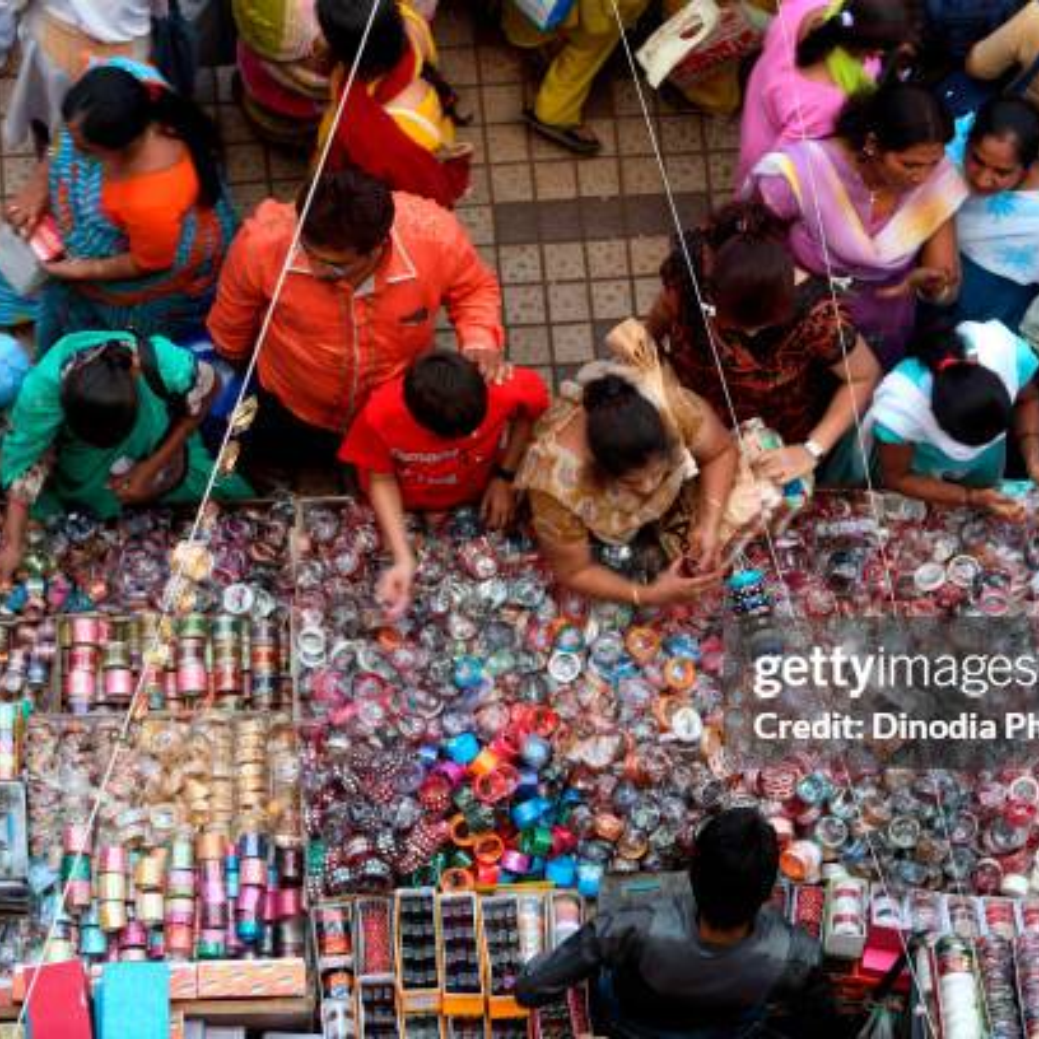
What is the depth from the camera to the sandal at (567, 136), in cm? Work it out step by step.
Opposite edges: (524, 118), (600, 149)
Physical span across the view ≈ 28.1 cm
Span in pixels = √((600 - 524)² + (149 - 118)²) = 82 px
Focal length ≈ 2060 px
Depth = focal length × physical span / span in pixels = 2060 × 28.1 / 82 = 705.9 cm
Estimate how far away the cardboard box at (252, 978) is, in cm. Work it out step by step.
Opposite edges: (196, 980), (307, 977)
Physical span across the view ≈ 28.1 cm
Span in pixels = √((307 - 196)² + (980 - 977)²) = 111 px
Depth = focal length × physical span / span in pixels = 2060 × 28.1 / 111 = 521.5 cm
